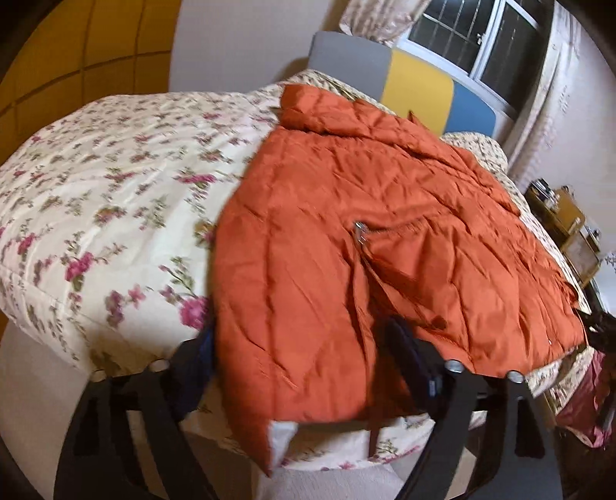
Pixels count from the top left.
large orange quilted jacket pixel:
(365, 214)
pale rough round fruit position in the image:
pale rough round fruit not visible
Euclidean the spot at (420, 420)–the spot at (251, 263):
122 millimeters
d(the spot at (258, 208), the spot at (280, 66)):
1476 millimeters
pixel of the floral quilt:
(107, 199)
